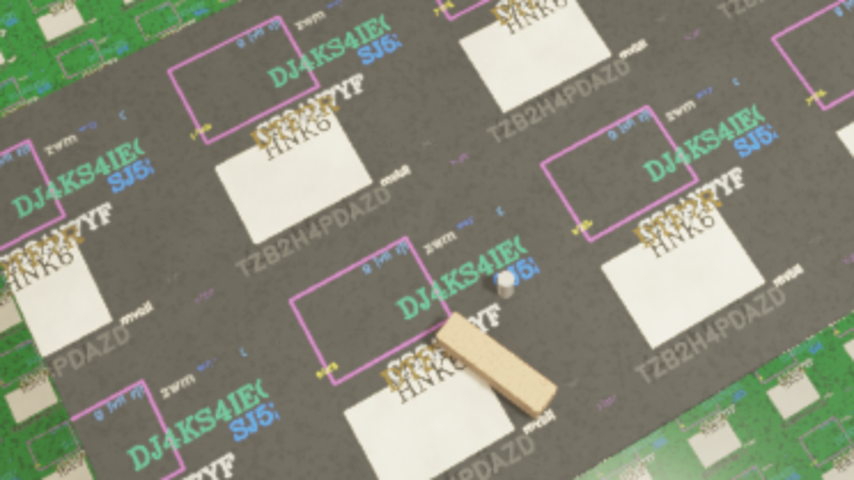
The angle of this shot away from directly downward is 17°.
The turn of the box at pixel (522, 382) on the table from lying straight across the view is 38°.
